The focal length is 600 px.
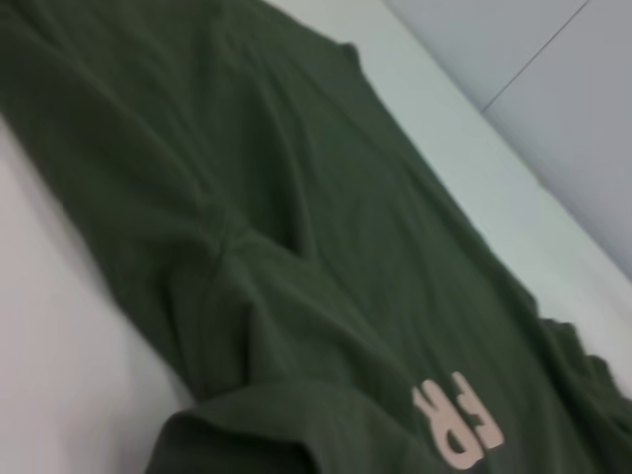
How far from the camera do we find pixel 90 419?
0.205m

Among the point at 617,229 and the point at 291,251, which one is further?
the point at 617,229

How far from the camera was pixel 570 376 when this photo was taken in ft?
1.438

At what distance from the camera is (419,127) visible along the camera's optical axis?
72.4 cm

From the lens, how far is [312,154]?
0.460m

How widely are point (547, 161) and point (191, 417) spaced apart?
36.37 inches

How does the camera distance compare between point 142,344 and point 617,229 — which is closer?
point 142,344

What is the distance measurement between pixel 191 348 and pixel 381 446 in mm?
85

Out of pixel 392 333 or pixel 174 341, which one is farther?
pixel 392 333

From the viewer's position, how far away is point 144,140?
0.943 ft

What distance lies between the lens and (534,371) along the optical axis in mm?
437

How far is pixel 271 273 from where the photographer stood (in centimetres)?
27.7

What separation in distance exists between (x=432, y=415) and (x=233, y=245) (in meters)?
0.145

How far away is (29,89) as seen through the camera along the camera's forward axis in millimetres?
294

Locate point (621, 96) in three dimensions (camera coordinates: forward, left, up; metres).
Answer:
(0.923, -0.474, 0.221)

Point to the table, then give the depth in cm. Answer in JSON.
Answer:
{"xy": [58, 375], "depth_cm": 20.8}

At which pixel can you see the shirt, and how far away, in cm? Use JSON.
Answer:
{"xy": [276, 227], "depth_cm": 35.0}

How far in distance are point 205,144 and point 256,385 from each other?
0.640ft

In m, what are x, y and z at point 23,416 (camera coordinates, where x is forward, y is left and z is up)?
(0.192, 0.090, -0.055)
